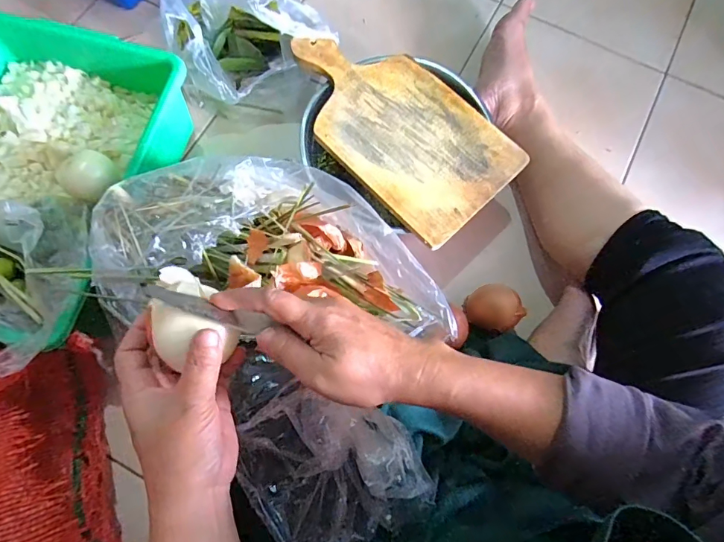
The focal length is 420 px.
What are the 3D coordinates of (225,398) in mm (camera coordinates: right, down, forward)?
(-107, 100, 330)

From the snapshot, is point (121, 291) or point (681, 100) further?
point (681, 100)

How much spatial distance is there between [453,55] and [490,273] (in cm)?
36.6

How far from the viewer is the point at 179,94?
538 millimetres

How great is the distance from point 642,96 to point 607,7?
203 mm

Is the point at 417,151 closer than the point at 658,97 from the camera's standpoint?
Yes

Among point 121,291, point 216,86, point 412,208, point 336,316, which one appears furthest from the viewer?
point 216,86

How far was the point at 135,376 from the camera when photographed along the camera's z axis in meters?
0.292

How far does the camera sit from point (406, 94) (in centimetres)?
55.7

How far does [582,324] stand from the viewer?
0.507 meters

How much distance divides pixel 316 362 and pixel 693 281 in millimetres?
411

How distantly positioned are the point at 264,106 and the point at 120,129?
19.8 centimetres

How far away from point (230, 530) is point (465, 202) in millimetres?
408

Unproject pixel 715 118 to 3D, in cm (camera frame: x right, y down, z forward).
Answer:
(50.8, -21.9, 60.5)

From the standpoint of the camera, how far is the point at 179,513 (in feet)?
0.859

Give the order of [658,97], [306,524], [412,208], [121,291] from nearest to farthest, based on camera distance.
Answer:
[306,524] < [121,291] < [412,208] < [658,97]

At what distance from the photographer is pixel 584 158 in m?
0.531

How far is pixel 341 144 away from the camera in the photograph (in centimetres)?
53.4

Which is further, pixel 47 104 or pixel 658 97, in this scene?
pixel 658 97

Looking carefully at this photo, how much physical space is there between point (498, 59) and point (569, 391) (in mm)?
510

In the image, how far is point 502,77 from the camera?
1.957 ft

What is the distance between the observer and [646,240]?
474 mm

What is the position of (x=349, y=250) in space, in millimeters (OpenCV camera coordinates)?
(-13, -22, 461)
